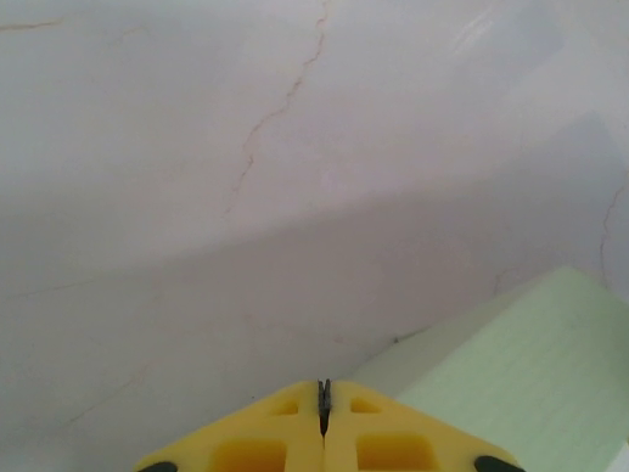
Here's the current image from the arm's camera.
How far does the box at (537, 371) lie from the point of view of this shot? about 12.3 centimetres
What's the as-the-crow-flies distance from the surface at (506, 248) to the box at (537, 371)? about 19.1 centimetres
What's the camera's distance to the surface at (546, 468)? about 10.8 centimetres
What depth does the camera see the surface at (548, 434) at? about 11.3 centimetres
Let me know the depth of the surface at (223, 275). about 20.9 centimetres
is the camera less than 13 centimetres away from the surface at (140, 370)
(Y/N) N
